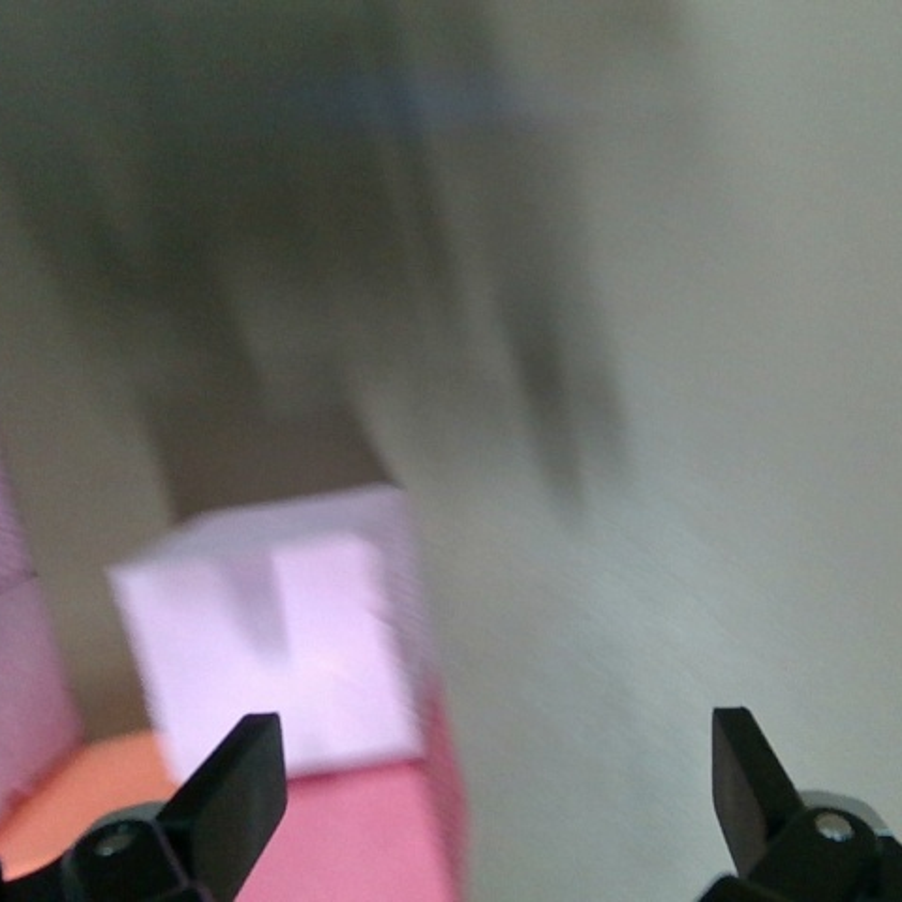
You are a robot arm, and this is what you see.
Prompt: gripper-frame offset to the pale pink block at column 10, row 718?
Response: left: 15.5 centimeters, down: 2.9 centimeters, forward: 5.7 centimeters

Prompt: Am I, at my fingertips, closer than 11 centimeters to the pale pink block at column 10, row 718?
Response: no

